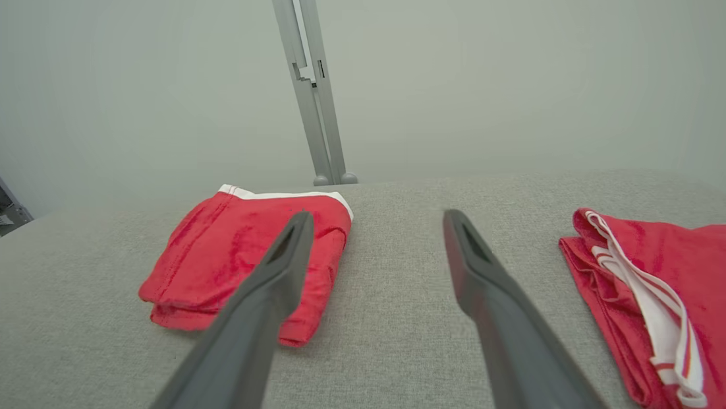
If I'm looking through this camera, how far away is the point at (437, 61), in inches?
24.9
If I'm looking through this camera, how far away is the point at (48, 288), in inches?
13.8
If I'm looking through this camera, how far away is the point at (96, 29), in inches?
26.8
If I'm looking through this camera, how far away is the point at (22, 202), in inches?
39.0
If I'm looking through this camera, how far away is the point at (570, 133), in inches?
26.6
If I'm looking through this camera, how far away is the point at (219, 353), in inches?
2.5
